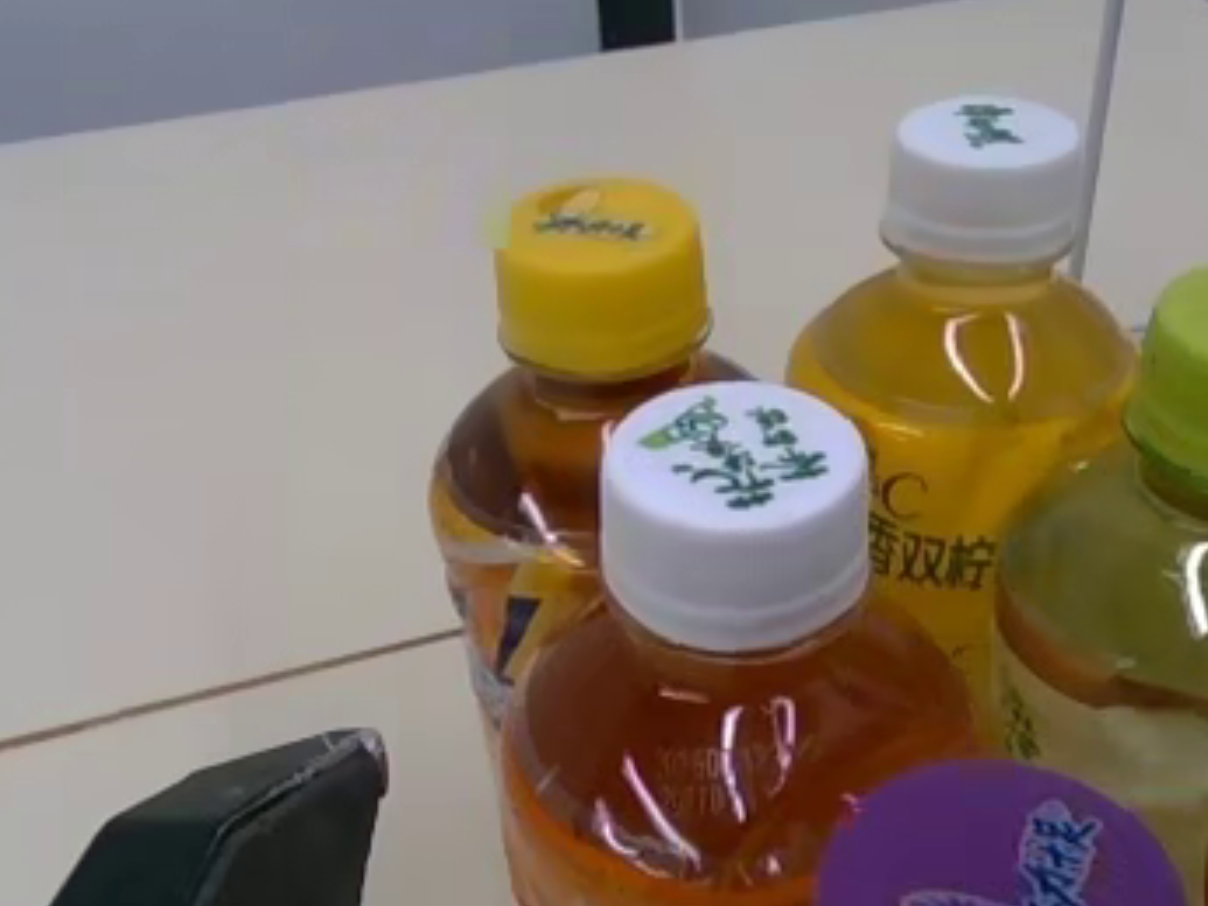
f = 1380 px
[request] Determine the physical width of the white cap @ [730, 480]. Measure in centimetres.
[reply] 2.8 cm
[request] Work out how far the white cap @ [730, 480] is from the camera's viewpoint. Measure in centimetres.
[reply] 14.4 cm
